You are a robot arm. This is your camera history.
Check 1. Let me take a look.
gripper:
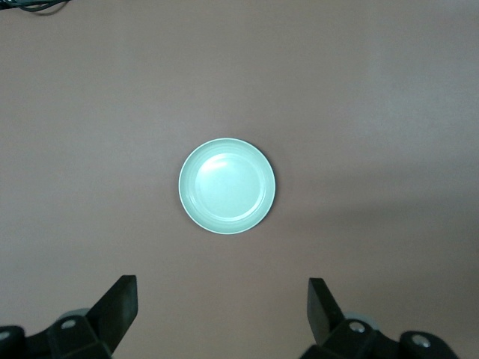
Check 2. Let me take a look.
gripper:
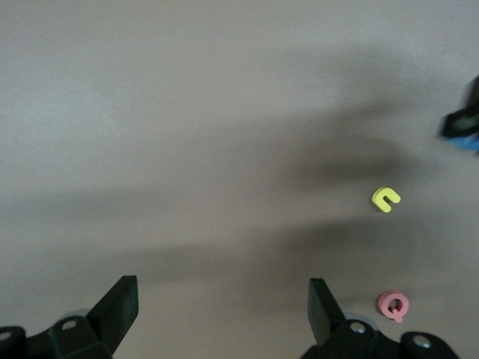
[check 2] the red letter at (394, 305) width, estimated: 4 cm
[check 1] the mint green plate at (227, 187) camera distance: 62 cm
